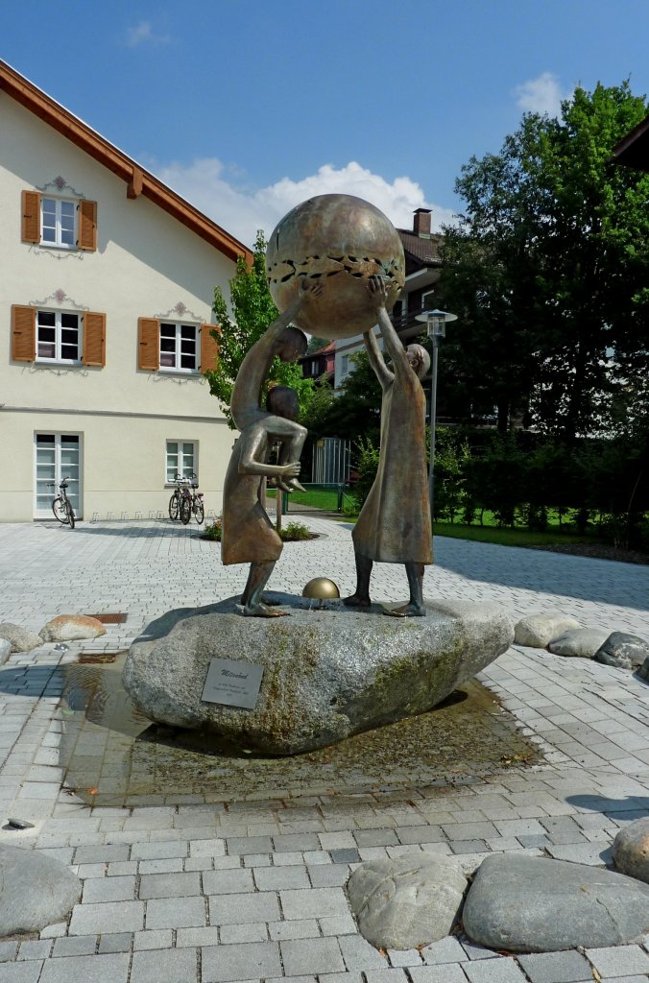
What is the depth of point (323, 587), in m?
6.17
